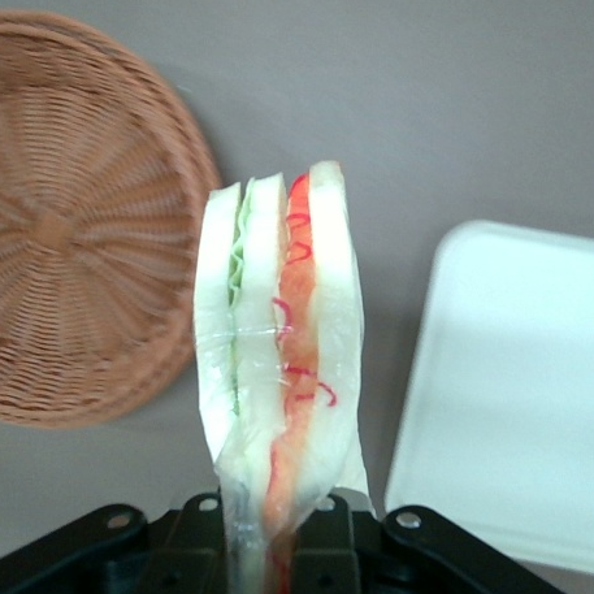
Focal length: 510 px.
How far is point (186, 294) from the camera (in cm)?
38.4
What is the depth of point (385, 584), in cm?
10.6
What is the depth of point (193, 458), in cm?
43.6
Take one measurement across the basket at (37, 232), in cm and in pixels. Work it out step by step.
Real span ≈ 28.5 cm
Opposite edges: (59, 17), (59, 426)
Apparent span = 426 - 17 = 409 px
